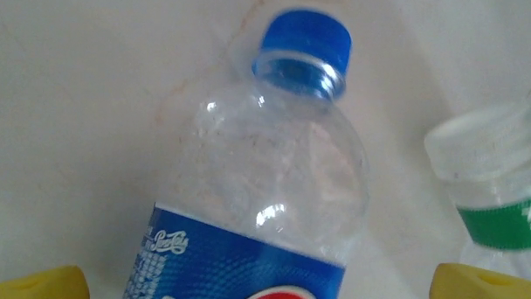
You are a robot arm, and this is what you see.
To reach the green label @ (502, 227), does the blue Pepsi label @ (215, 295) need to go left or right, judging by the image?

right

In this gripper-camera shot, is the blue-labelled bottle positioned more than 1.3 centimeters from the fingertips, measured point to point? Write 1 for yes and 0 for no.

1

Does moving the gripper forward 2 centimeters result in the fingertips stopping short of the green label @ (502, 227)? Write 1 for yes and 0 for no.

1

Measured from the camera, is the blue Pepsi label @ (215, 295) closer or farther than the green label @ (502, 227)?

closer

